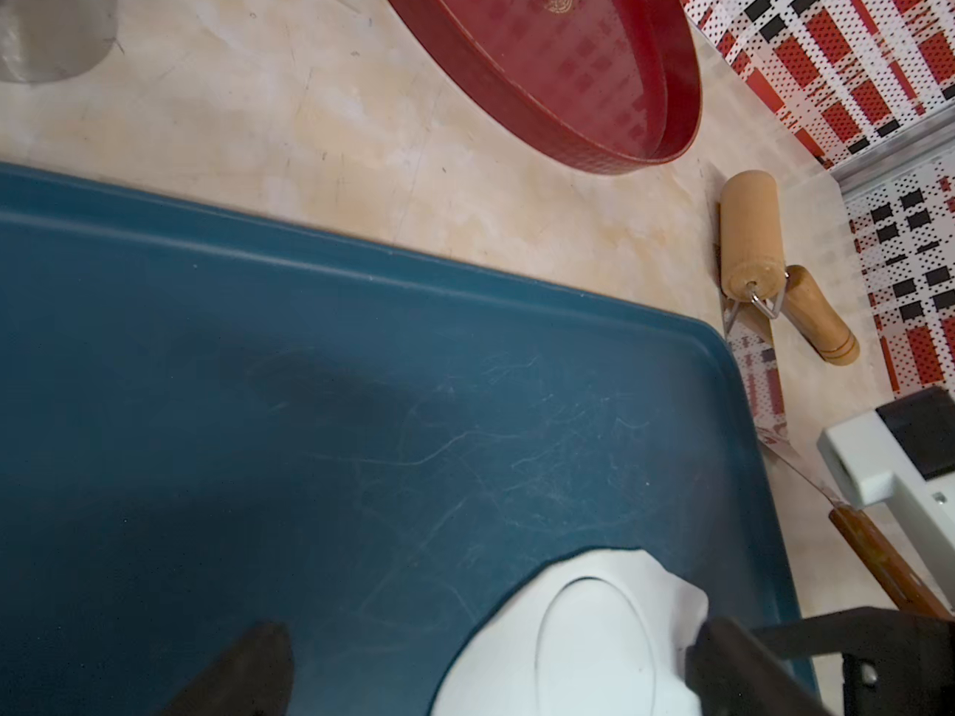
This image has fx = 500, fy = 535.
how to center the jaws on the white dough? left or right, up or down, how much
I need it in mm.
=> Shift 28 millimeters right and 92 millimeters down.
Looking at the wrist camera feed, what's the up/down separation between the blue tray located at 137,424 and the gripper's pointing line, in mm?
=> Just 18 millimeters up.
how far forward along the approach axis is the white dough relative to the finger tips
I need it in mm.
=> It's 45 millimeters.
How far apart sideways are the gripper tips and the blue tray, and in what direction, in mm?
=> Close to 90 millimeters left.
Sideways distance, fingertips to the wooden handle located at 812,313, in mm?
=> 257 millimeters right, approximately.
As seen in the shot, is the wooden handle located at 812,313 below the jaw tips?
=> No.
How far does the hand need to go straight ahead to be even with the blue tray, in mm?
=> Around 46 millimeters to go.
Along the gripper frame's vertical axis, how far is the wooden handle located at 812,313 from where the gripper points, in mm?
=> It's 53 millimeters down in the gripper's frame.
